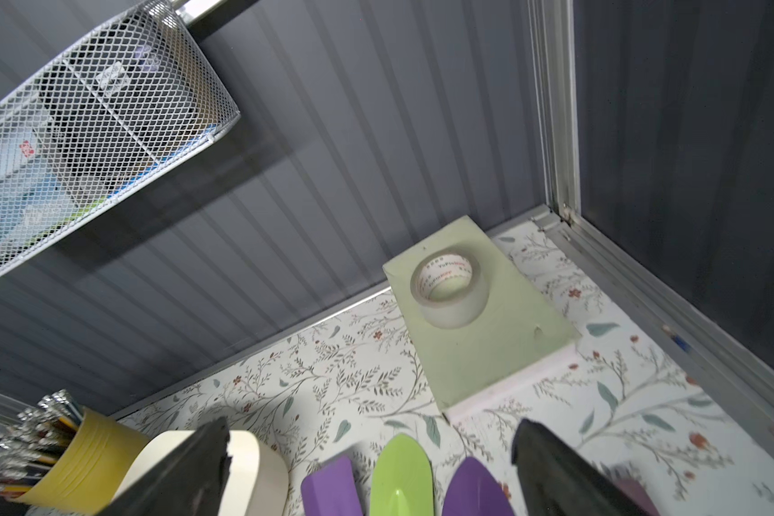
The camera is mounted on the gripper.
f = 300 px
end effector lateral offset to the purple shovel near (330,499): left by 5.5 centimeters
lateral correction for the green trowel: right by 2.8 centimeters
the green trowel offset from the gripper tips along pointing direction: 13.2 centimeters
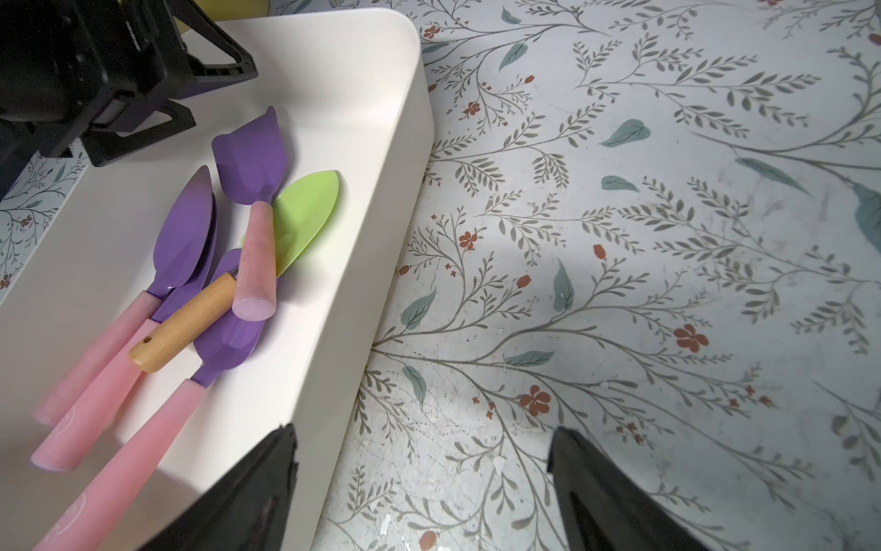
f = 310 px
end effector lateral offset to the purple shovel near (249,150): left by 16.6 centimeters
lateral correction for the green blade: left by 10.5 centimeters
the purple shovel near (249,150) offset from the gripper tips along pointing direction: 23.6 centimeters
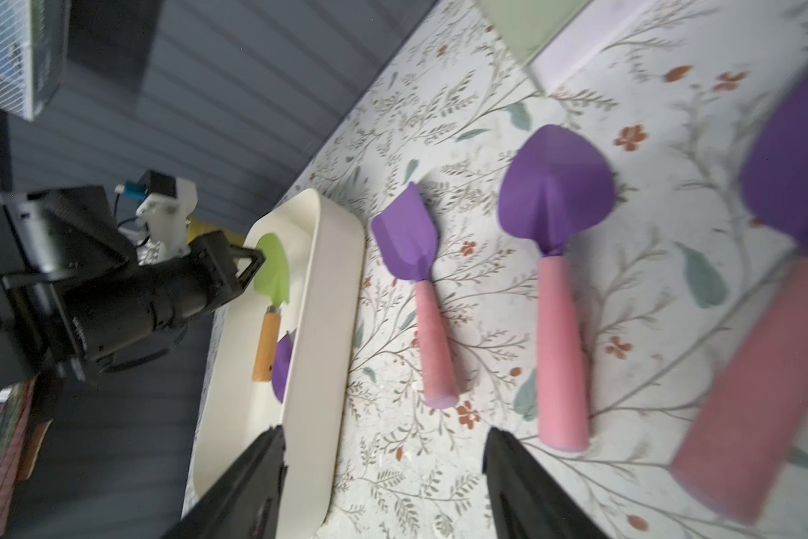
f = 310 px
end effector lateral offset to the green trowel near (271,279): left by 15.5 centimeters
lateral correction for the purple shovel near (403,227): right by 1.3 centimeters
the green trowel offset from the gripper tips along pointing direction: 29.1 centimeters
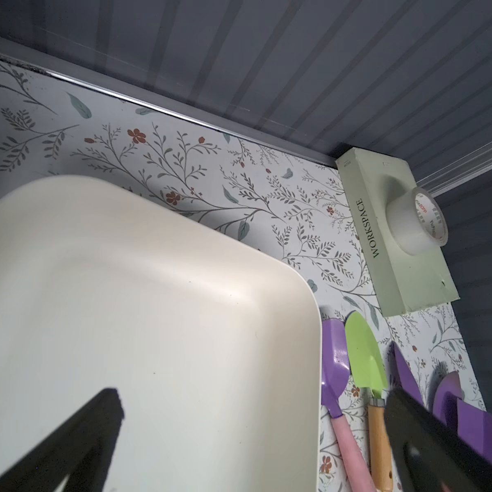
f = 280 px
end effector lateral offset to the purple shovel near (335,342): right by 10.3 centimeters
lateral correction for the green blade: right by 15.3 centimeters
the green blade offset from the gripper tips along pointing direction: 19.1 centimeters
